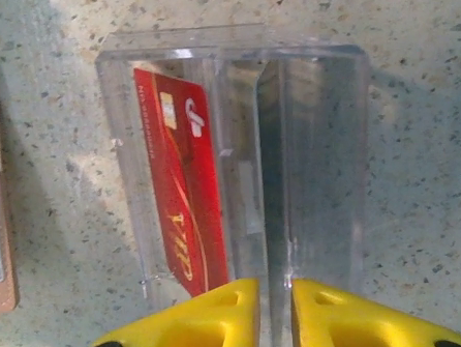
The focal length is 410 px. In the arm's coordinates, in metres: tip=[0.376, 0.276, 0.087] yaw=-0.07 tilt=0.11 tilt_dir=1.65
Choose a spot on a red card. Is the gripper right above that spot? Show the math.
Red card: pixel (175, 106)
Spot straight below the gripper: (276, 176)
Gap right in the picture: about -0.030 m
Gap up in the picture: about 0.036 m
Picture right, in the arm's axes = (cos(yaw), sin(yaw)) = (cos(-0.07), sin(-0.07)) = (0.998, -0.070)
Picture up, in the arm's axes = (-sin(yaw), cos(yaw)) = (0.070, 0.998)
Move = gap right * picture right + gap up * picture up = -0.030 * (0.998, -0.070) + 0.036 * (0.070, 0.998) = (-0.027, 0.038) m
New position = tip + move = (0.376, 0.276) + (-0.027, 0.038) = (0.349, 0.314) m
Distance to move = sqrt((-0.027)^2 + 0.038^2) = 0.047 m
Lined up (within 0.02 m)? 0.047 >= 0.02, so no
